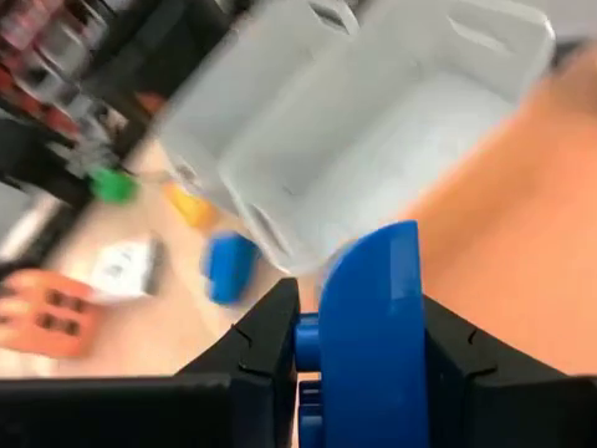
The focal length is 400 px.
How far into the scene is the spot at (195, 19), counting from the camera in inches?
15.5in.
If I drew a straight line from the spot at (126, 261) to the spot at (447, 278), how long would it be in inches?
13.8in.
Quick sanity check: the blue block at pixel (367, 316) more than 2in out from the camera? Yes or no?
Yes.
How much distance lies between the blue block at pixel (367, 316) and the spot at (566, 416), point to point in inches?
1.5in.
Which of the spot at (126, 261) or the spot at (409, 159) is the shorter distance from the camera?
The spot at (409, 159).
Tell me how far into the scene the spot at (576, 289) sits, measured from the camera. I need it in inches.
8.4in.
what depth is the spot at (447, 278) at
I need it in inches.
10.1in.
